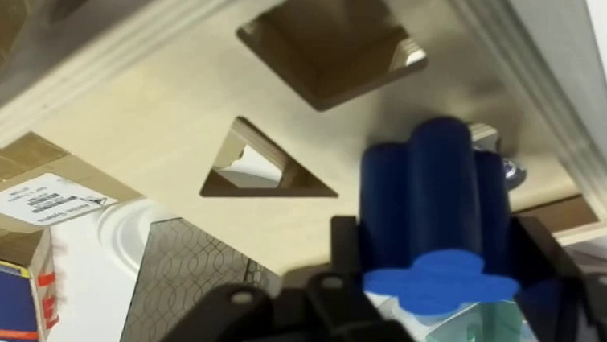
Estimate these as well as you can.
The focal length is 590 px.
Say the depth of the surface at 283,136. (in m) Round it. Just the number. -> 0.17
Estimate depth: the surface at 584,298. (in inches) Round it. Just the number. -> 5
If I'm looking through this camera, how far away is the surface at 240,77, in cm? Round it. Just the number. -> 15
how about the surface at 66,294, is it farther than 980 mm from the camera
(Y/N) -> N
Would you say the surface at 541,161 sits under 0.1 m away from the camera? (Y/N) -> N
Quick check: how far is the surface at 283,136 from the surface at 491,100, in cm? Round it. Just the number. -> 6
